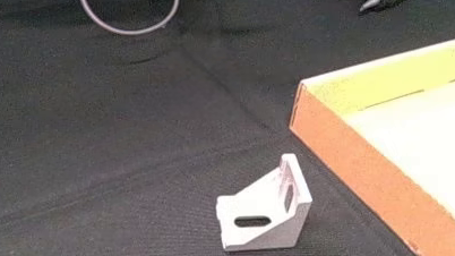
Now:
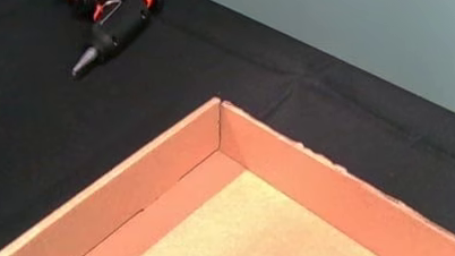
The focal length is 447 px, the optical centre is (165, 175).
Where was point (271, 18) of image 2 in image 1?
out of view
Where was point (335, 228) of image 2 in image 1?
out of view
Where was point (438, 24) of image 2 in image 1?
out of view
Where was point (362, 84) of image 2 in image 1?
out of view
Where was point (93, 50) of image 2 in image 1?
out of view
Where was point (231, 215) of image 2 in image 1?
out of view
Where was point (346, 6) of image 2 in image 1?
out of view
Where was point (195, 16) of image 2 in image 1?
out of view
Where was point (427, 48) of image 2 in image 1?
out of view
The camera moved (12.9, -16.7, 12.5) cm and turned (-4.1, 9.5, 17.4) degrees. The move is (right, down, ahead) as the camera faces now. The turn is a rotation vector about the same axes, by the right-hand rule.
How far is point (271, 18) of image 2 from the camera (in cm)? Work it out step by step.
Match in image 1: out of view, so can't triangulate
Depth by eye ≈ 73.0 cm
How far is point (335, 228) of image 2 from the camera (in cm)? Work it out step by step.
Match in image 1: out of view, so can't triangulate
Depth by eye ≈ 24.4 cm
